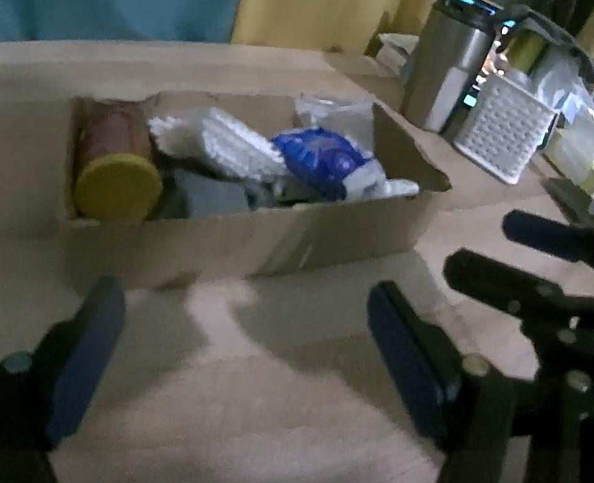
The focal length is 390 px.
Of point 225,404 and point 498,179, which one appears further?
point 498,179

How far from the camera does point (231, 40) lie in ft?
1.642

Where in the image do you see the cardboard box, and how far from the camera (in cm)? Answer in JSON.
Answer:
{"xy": [247, 238], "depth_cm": 20.9}

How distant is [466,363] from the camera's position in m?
0.082

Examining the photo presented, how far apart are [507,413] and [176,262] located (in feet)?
0.587

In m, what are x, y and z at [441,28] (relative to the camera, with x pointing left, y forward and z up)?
(-0.176, 0.376, 0.236)

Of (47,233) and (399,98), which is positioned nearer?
(47,233)

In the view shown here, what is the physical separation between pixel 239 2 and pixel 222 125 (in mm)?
349

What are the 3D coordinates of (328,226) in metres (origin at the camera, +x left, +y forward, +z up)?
(-0.019, 0.229, 0.009)

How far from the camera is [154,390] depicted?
0.188m

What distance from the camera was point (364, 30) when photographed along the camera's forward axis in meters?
0.570

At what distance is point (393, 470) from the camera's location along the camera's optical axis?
19.5 cm

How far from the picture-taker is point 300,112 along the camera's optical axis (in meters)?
0.301

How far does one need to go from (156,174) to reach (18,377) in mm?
174

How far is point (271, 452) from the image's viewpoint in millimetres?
186

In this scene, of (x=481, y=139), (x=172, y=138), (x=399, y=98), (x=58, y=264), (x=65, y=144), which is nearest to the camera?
(x=65, y=144)

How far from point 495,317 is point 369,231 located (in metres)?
0.146

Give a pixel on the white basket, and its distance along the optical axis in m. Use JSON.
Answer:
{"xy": [502, 132], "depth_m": 0.403}

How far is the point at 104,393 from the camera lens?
17.7cm
